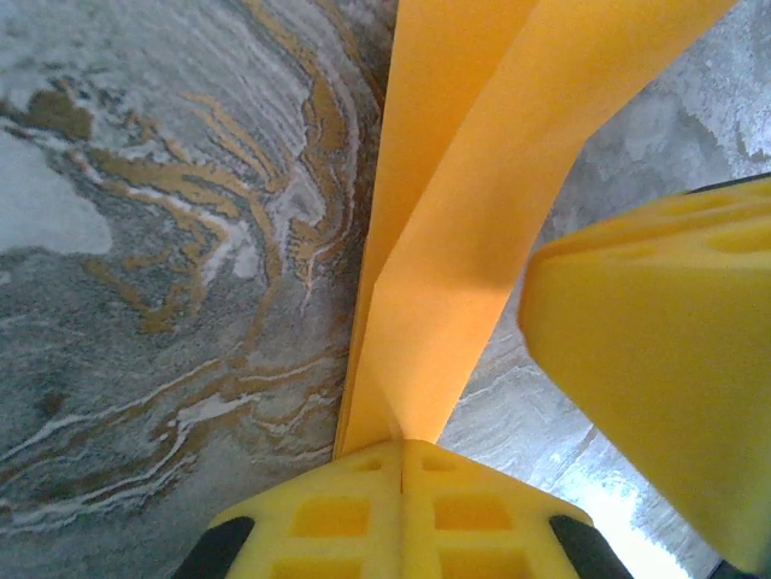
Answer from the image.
how much do i slide the jaws over and up or down so they're lined up on the paper at (x=501, y=87)
(A) right: 0.7 inches and down: 2.7 inches
(B) right: 0.7 inches and up: 2.7 inches
Answer: B
How much more forward travel do the fingers need to be level with the paper at (x=501, y=87) in inches?
Answer: 0.6 inches
